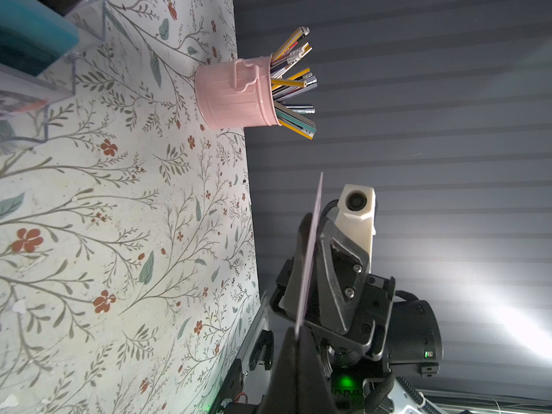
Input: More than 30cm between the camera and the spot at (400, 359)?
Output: No.
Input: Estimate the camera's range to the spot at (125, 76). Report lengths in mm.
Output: The camera sees the spot at (125, 76) at a depth of 240mm.
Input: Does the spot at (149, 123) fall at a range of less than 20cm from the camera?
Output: No.
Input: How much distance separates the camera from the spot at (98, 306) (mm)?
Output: The distance from the camera to the spot at (98, 306) is 211mm.
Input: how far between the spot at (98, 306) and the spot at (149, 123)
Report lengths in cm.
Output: The distance separating the spot at (98, 306) and the spot at (149, 123) is roughly 17.6cm.
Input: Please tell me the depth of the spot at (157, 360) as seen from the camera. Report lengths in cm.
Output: Relative to the camera, the spot at (157, 360) sits at a depth of 27.2cm.
